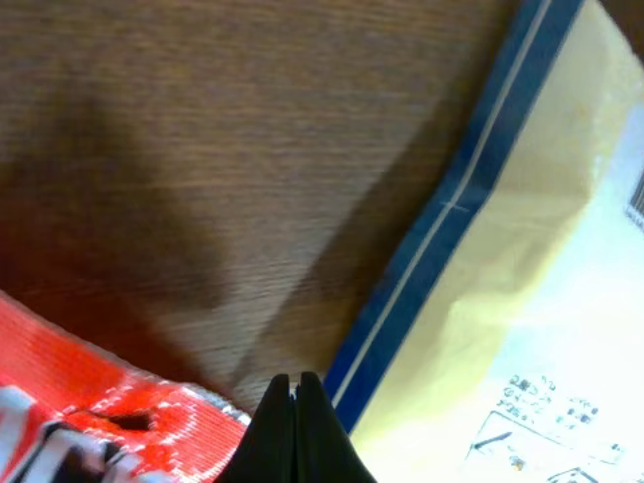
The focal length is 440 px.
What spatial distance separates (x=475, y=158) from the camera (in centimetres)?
11.9

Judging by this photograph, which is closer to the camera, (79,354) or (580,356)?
(79,354)

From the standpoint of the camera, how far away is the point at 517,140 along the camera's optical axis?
0.115m

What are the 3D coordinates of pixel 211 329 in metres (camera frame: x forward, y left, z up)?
(0.111, 0.029, -0.023)

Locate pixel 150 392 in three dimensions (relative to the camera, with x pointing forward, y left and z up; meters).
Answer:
(0.101, 0.041, -0.036)

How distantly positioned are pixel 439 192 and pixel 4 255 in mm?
106

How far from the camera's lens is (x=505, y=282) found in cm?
12.0

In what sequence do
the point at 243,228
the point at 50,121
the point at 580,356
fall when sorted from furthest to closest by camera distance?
the point at 580,356, the point at 243,228, the point at 50,121

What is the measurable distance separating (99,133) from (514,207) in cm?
10.3

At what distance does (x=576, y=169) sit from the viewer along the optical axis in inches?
4.72

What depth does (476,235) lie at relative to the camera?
11.6 cm

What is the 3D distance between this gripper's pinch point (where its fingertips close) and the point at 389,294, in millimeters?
39

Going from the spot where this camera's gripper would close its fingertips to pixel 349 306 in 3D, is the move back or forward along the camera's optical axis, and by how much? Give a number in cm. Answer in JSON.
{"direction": "forward", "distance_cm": 2.9}

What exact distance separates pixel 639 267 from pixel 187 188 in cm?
13.3

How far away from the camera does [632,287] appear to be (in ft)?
0.446

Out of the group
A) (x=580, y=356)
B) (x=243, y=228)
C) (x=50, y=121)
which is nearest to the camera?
(x=50, y=121)

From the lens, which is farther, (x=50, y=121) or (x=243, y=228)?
(x=243, y=228)

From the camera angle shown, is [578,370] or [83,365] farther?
[578,370]

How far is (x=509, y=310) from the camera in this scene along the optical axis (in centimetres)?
12.2

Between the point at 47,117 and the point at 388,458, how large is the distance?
11.7 cm

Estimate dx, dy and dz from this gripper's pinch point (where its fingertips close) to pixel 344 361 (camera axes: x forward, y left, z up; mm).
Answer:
(24, -12, 1)

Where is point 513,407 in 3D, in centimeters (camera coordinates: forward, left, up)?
(13.1, -5.6, -4.9)

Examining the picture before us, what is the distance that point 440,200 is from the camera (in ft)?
0.396

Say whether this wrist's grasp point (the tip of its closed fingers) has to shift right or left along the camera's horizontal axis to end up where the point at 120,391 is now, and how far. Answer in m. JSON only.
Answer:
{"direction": "left", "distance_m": 0.041}

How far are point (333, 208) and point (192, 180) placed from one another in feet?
0.119

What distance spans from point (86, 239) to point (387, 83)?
0.263 feet

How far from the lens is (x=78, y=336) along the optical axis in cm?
9.9
